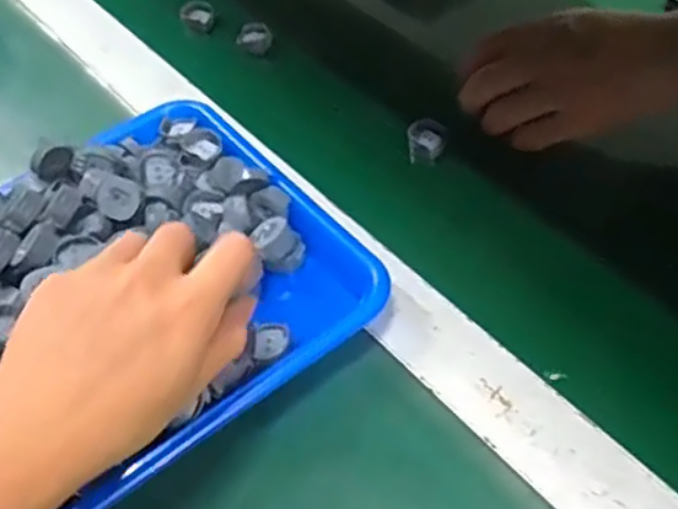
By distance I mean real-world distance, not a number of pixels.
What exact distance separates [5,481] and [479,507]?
0.702 feet

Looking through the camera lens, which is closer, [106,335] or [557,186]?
[106,335]

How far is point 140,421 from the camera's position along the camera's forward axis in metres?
0.322

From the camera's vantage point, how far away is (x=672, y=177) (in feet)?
1.928

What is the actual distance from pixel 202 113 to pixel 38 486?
315mm

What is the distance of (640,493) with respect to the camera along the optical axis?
0.367m

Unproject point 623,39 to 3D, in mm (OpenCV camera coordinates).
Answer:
(179, -135, 469)

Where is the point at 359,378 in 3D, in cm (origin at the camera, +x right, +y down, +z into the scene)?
(1.2, 7.0, 42.5)

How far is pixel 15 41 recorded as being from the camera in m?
0.696

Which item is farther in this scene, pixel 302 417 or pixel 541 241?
pixel 541 241

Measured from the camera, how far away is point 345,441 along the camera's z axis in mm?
401

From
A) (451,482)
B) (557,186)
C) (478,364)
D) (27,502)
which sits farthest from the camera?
(557,186)

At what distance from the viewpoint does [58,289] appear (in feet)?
1.090

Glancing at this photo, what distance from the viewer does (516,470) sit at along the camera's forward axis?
1.256 ft

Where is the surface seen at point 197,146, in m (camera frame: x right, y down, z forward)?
(-0.099, -0.075, 0.535)

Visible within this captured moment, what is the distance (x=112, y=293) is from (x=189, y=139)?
235mm

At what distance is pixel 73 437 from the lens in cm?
30.3

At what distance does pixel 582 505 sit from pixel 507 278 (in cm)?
28.9

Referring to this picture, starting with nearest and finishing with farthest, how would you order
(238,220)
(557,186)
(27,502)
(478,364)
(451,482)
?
(27,502), (451,482), (478,364), (238,220), (557,186)

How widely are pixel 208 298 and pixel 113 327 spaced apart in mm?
42

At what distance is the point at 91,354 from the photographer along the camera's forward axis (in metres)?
0.311

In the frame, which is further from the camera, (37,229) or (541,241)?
(541,241)

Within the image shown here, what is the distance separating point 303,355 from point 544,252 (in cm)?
28.8
